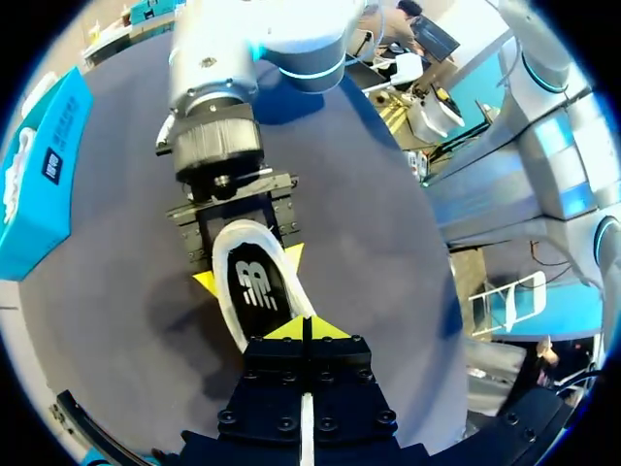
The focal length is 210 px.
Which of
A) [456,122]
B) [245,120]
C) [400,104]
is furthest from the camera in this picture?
[400,104]

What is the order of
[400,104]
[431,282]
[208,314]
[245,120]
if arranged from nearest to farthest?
[245,120]
[208,314]
[431,282]
[400,104]

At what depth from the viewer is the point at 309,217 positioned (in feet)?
0.917

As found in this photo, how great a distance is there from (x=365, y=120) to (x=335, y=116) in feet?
0.228

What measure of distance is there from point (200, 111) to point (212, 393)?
318 millimetres

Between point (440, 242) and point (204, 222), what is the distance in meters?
0.414

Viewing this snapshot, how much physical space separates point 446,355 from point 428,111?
6.248 feet

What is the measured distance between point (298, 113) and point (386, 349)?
1.392 ft

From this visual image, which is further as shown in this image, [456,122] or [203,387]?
[456,122]

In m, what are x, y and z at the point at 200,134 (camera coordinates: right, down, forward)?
(-0.068, -0.065, 0.104)

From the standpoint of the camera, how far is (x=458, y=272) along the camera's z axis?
1.433 meters

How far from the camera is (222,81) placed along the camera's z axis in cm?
12.8

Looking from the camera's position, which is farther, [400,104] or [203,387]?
[400,104]

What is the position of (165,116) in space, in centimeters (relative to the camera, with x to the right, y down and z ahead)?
(-24.4, -20.6, 24.0)

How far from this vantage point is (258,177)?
17.8 centimetres

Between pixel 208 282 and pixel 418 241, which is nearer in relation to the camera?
pixel 208 282

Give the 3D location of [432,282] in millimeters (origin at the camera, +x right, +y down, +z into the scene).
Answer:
(230, 84, 327)

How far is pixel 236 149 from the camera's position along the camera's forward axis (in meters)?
0.111

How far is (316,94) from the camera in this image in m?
0.339

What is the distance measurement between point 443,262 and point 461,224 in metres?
0.340

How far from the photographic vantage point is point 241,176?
0.171m

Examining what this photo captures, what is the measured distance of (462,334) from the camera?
0.336 meters

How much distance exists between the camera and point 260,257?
20.9 cm
